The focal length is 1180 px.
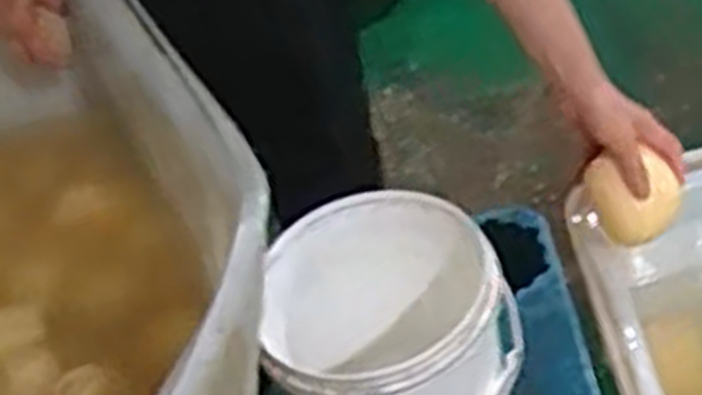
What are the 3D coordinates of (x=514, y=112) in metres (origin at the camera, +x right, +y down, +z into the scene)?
(0.276, -0.143, 1.973)

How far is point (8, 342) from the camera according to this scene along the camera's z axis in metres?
1.275

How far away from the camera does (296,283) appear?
1.439m

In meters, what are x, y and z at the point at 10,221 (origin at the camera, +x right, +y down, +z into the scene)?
(-0.408, 0.029, 1.453)

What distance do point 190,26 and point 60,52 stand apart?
0.160 m

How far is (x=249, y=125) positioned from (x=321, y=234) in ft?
0.795

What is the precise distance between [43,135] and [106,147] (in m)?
0.112

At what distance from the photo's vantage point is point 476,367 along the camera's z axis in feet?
4.014

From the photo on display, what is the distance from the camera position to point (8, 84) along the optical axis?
1441 millimetres

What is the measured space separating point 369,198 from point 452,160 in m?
0.622

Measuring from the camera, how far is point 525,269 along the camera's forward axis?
1.574 m

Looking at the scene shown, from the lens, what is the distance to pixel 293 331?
4.854 feet

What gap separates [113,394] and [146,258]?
8.34 inches

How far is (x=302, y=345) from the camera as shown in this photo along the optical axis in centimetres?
148.9

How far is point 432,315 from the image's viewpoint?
1.469 metres

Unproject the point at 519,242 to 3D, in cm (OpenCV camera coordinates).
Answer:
(23.2, 6.2, 161.3)

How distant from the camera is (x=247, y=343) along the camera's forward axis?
38.01 inches

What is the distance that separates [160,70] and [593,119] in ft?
1.434
